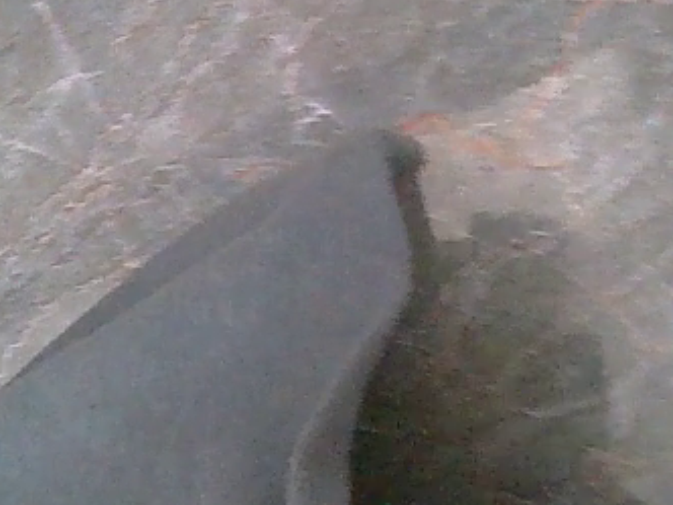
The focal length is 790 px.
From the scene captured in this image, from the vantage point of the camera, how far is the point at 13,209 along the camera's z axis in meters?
0.198

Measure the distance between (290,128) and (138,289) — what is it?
0.053m

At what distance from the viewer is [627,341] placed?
170 mm

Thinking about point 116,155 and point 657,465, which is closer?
point 657,465

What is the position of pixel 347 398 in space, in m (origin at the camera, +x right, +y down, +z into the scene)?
(0.002, 0.033, 0.178)

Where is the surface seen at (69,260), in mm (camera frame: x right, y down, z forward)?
(-66, 2, 195)

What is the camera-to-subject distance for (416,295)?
178 mm

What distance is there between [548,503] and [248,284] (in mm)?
83

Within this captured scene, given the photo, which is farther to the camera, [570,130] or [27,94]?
[27,94]

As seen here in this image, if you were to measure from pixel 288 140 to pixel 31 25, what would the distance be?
73mm

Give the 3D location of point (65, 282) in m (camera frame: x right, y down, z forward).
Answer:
(-0.067, 0.008, 0.195)

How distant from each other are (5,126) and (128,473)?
0.092 metres

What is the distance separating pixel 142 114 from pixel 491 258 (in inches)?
3.51

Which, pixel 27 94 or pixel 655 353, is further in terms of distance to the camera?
pixel 27 94

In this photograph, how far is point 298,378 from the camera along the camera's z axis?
17.9cm

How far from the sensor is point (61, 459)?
190 mm

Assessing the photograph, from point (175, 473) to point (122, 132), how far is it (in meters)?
0.082

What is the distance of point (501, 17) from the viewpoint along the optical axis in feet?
0.574

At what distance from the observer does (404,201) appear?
0.587 feet

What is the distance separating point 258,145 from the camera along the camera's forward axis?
18.5cm

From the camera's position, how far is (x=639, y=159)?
0.556 ft
